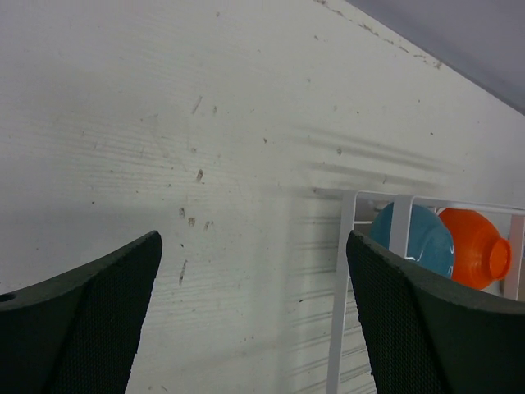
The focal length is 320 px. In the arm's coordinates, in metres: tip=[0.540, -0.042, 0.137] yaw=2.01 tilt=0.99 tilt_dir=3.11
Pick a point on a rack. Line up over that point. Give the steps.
Rack: at (404, 201)
Where the gripper would land: (167, 230)
Error right in the image ≈ 0.145 m
Error up in the image ≈ 0.024 m
Image right, in the arm's axes = (cos(yaw), sin(yaw)) = (cos(2.01), sin(2.01)) = (-0.425, 0.905)
Image up, in the arm's axes = (-sin(yaw), cos(yaw)) = (-0.905, -0.425)
Move = error right × image right + error up × image up = 0.145 × (-0.425, 0.905) + 0.024 × (-0.905, -0.425) = (-0.083, 0.121) m
Goal = tip + move = (0.540, -0.042) + (-0.083, 0.121) = (0.457, 0.079) m
Length of the move = √((-0.083)² + 0.121²) = 0.147 m
Already lined up (within 0.02 m)? 0.147 ≥ 0.02, so no
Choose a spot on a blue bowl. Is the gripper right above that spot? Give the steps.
Blue bowl: at (431, 244)
Where the gripper would land: (167, 230)
Error right in the image ≈ 0.218 m
Error up in the image ≈ -0.016 m
Image right, in the arm's axes = (cos(yaw), sin(yaw)) = (cos(2.01), sin(2.01)) = (-0.425, 0.905)
Image up, in the arm's axes = (-sin(yaw), cos(yaw)) = (-0.905, -0.425)
Move = error right × image right + error up × image up = 0.218 × (-0.425, 0.905) + (-0.016) × (-0.905, -0.425) = (-0.078, 0.204) m
Goal = tip + move = (0.540, -0.042) + (-0.078, 0.204) = (0.462, 0.162) m
Length of the move = √((-0.078)² + 0.204²) = 0.218 m
Lined up (within 0.02 m)? 0.218 ≥ 0.02, so no
